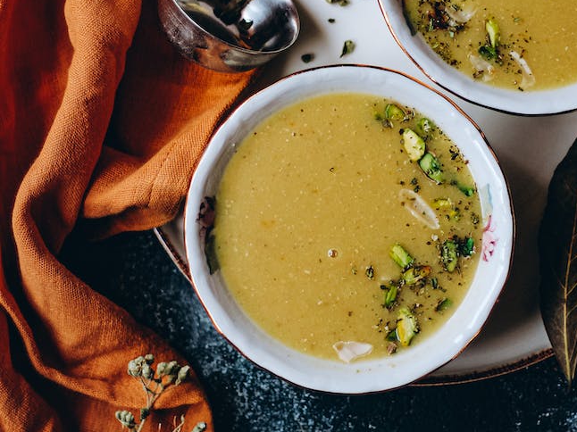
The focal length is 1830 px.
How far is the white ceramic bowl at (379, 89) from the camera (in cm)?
73.0
